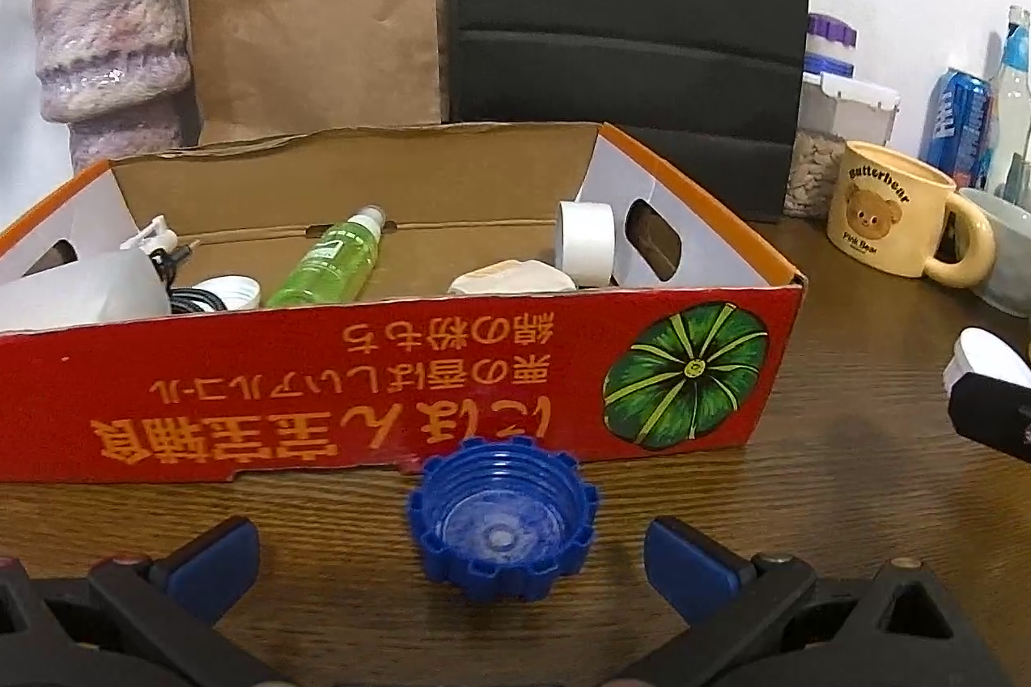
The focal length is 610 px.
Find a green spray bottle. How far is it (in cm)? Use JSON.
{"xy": [330, 266], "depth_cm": 27.1}
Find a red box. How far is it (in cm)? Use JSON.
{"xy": [294, 392], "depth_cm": 17.7}
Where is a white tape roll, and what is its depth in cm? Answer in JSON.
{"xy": [587, 242], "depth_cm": 28.9}
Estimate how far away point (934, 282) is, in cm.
34.8
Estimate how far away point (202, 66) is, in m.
0.426
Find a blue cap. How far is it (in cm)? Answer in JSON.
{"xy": [502, 521], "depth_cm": 15.9}
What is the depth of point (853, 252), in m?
0.372
